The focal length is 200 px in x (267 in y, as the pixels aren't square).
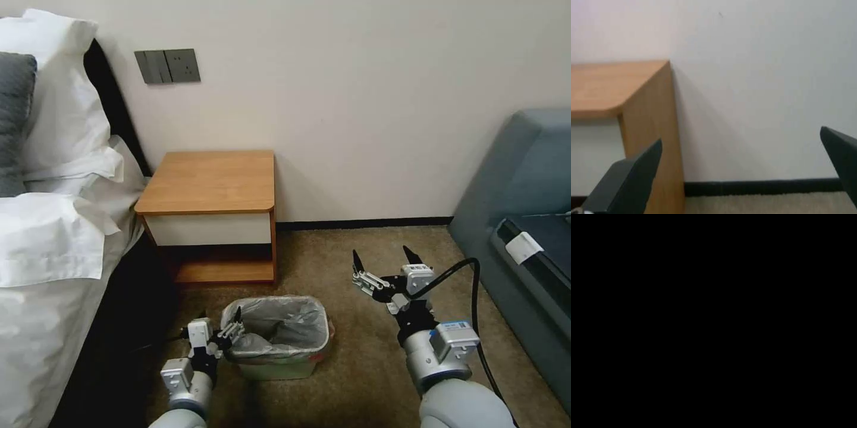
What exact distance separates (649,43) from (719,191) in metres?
0.507

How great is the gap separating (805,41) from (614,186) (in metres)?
0.667

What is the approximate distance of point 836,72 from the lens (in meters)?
0.644

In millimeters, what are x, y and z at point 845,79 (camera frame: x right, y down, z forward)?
(453, -70, 648)

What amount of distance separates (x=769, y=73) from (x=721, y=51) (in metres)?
0.173

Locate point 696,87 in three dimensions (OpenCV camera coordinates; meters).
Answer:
(-0.060, -0.051, 0.705)

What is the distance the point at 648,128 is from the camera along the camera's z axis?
1.613ft

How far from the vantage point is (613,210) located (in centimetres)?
7.9

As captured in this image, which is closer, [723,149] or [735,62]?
[735,62]

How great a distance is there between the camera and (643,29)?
666 mm

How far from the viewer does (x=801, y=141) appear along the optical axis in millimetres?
726

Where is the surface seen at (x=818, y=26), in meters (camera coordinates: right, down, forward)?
(0.333, -0.194, 0.611)

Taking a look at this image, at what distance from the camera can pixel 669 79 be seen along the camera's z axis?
662mm

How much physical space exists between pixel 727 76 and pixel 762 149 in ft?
0.841

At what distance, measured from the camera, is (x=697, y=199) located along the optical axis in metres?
0.813

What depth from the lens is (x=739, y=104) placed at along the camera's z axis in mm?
708

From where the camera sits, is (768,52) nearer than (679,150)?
Yes

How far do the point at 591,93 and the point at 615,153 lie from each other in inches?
4.56

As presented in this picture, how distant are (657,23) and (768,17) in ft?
1.172

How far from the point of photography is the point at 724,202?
2.594 ft
